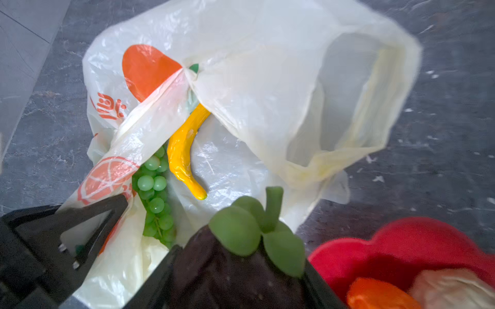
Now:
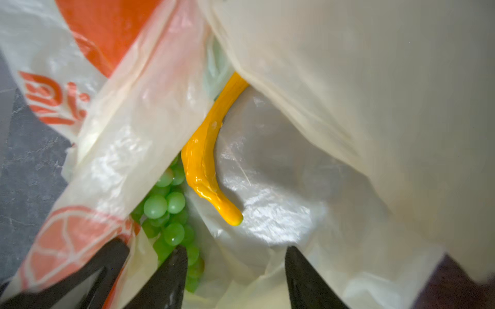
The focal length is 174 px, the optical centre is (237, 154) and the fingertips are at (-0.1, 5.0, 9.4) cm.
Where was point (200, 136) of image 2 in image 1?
[181, 138]
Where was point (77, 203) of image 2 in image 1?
[118, 154]
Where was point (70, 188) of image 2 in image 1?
[116, 147]
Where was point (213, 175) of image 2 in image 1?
[188, 165]
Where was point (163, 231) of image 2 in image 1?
[148, 203]
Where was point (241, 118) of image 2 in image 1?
[209, 130]
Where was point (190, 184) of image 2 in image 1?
[172, 170]
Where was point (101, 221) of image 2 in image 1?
[129, 164]
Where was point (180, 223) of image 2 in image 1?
[161, 198]
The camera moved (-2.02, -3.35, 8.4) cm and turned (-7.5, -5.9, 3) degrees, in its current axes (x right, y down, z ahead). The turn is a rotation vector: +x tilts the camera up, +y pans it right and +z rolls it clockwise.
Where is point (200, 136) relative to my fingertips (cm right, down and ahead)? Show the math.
Match in image 1: (181, 138)
Lens distortion: small
Corrected for the turn = (181, 138) rotated by (7.5, 5.9, -3) degrees = (198, 118)
Shift in y = 118 - 136 = -18 px
Pixels from centre = 118 - 154 = -36 px
Depth = (focal length × move down - pixels from centre × move ahead) / shift = (174 × (-3.35) - (-36) × 8.4) / (-18) = (-582.9 - (-302.4)) / (-18) = -280.5 / (-18) = 15.6 cm
Right of the camera ≈ -3.2 cm
Down from the camera ≈ -1.5 cm
Offset = (right, down, depth) - fingertips = (-3.2, -1.5, 15.6) - (-0.1, 5.0, 9.4) = (-3.1, -6.5, 6.2) cm
Would the fingertips close on that exact spot? no
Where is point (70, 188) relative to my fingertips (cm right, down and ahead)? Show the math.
Match in image 1: (116, 147)
Lens distortion: small
Corrected for the turn = (116, 147) rotated by (7.5, 5.9, -3) degrees = (139, 131)
Shift in x = 139 - 70 = 69 px
Pixels from centre = 139 - 237 = -98 px
Depth = (focal length × move right - pixels from centre × move ahead) / shift = (174 × (-2.02) - (-98) × 8.4) / 69 = (-351.48 - (-823.2)) / 69 = 471.72 / 69 = 6.8 cm
Right of the camera ≈ -6.5 cm
Down from the camera ≈ 1.2 cm
Offset = (right, down, depth) - fingertips = (-6.5, 1.2, 6.8) - (-0.1, 5.0, 9.4) = (-6.4, -3.8, -2.6) cm
Would the fingertips close on that exact spot? no
